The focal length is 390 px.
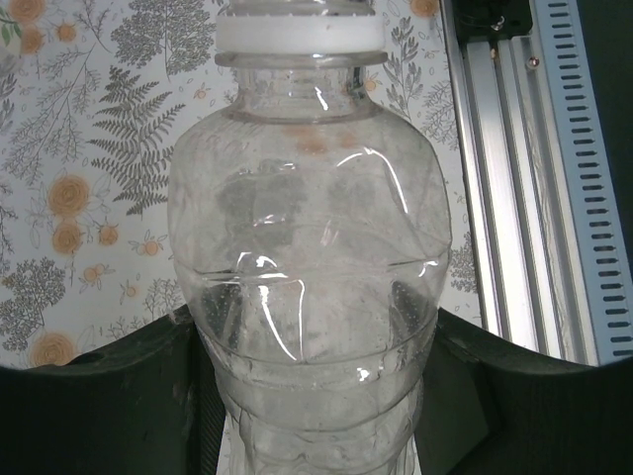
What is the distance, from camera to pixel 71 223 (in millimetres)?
361

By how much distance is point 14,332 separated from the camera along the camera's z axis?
1.134 feet

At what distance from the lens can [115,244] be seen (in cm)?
35.6

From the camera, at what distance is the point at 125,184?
0.365 metres

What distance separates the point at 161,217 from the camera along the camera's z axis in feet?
1.176

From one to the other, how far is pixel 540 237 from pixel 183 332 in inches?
13.54

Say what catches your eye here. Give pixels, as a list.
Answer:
- clear bottle (307,257)

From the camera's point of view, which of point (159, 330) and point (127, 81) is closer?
point (159, 330)

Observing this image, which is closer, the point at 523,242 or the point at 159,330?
the point at 159,330

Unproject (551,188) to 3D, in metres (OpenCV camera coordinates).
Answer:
(0.217, -0.045, 0.350)

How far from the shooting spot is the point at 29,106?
383 mm

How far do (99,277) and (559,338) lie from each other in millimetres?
409

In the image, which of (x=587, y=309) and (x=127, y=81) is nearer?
(x=587, y=309)

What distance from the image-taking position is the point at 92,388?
0.185ft

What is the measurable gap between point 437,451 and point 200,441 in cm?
6.1

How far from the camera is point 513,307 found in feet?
1.095

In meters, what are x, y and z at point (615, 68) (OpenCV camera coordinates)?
(0.288, -0.161, 0.366)

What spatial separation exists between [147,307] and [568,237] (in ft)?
1.246
